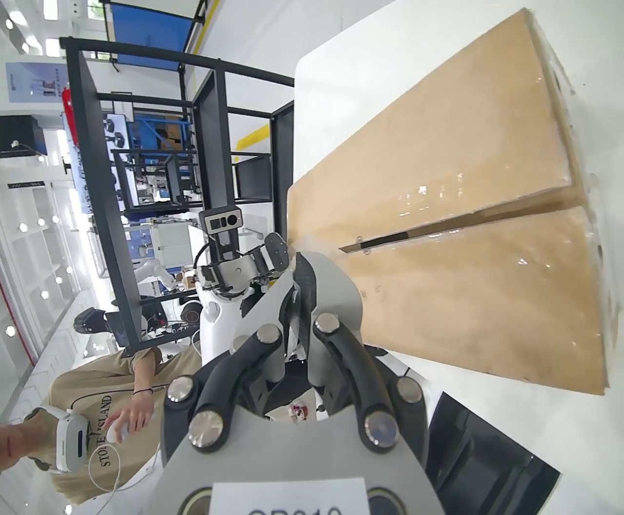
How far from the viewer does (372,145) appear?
227 millimetres

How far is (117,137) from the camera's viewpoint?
2.718m

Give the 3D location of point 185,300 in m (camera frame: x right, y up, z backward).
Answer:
(-0.681, -0.247, -1.354)

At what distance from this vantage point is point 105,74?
2.961m

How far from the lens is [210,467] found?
0.177ft

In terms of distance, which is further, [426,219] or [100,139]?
[100,139]

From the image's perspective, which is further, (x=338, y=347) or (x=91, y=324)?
(x=91, y=324)

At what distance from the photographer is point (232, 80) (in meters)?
2.250

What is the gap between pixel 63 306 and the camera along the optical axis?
4432 millimetres

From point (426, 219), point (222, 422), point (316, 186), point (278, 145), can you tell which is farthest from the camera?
point (278, 145)

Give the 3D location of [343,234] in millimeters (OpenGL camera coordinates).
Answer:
(43, 25, -273)

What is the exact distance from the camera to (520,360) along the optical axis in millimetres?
158

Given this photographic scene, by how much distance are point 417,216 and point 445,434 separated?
2.653 ft

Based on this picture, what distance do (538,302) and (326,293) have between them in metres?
0.149

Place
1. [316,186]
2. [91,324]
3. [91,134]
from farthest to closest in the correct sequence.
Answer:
[91,324] > [91,134] > [316,186]

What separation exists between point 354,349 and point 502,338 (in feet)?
0.511

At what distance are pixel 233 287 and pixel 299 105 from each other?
1.630 ft

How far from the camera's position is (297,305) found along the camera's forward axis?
0.110 meters

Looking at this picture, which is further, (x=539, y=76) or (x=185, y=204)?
(x=185, y=204)

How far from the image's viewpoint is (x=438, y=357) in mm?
213

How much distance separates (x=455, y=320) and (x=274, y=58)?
2138 millimetres

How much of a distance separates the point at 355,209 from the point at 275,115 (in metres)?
1.014

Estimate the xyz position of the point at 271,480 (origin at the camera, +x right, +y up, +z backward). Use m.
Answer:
(-0.007, -0.050, -0.052)
